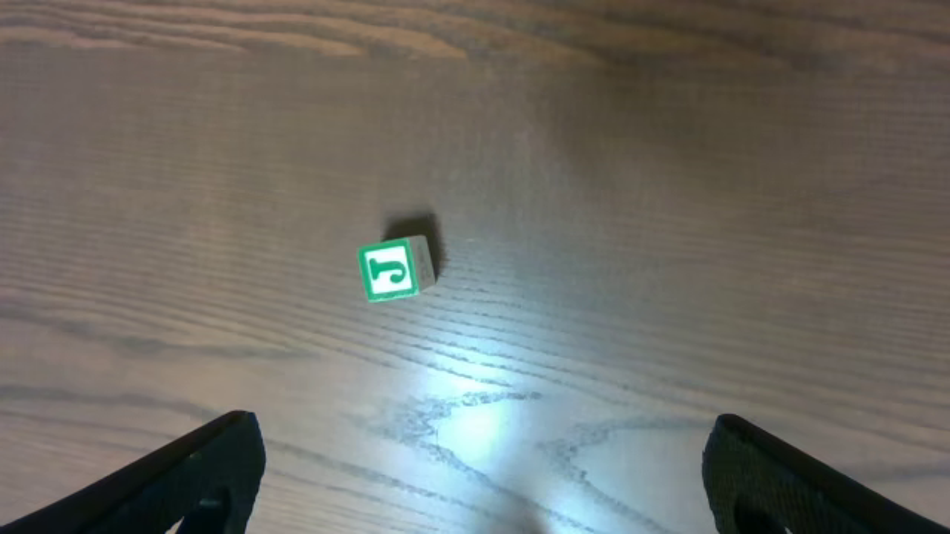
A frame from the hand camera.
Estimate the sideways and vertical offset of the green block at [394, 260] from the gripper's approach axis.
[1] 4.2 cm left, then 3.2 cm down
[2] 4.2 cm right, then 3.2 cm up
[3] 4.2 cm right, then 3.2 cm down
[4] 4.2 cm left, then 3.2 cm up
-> 1
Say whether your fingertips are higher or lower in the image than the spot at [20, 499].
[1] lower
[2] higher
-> 2
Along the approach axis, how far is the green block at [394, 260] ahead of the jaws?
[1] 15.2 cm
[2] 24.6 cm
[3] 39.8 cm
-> 1
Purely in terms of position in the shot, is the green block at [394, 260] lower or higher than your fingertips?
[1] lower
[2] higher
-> 2
